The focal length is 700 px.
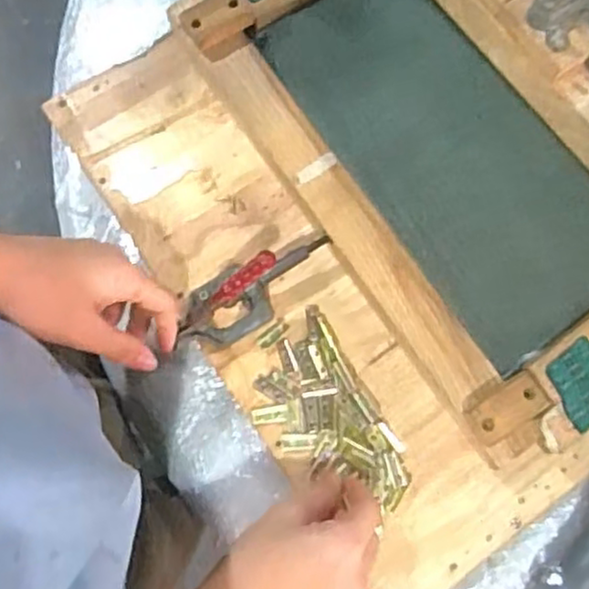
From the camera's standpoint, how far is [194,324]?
577 mm

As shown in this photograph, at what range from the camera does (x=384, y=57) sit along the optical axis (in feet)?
1.93

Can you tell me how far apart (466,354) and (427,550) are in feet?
0.51

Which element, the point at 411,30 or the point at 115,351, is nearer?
the point at 115,351

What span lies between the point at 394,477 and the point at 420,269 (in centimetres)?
16.7

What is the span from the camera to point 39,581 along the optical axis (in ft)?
1.13

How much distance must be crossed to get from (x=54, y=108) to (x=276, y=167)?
22.1 cm

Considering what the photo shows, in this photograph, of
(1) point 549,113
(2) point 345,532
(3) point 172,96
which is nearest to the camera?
(2) point 345,532

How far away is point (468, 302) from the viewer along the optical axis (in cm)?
55.6

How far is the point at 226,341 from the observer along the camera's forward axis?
59.9 centimetres

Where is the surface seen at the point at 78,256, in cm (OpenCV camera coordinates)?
(-14.8, -2.7, 49.4)

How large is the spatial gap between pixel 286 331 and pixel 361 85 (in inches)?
8.63

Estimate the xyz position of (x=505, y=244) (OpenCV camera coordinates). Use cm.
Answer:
(17.0, -4.0, 55.2)

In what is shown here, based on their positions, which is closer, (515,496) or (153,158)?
(515,496)

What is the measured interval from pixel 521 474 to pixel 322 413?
169 mm

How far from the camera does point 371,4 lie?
599 millimetres

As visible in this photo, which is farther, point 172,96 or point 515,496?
point 172,96

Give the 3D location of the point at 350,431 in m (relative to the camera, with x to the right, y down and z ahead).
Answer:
(0.046, 0.110, 0.576)

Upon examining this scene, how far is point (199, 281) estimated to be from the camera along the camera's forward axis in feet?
2.01

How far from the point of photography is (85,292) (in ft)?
1.62

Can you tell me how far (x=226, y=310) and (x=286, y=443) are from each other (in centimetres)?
11.9

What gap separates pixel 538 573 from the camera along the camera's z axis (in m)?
0.57

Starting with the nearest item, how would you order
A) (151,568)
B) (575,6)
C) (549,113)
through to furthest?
1. (575,6)
2. (549,113)
3. (151,568)
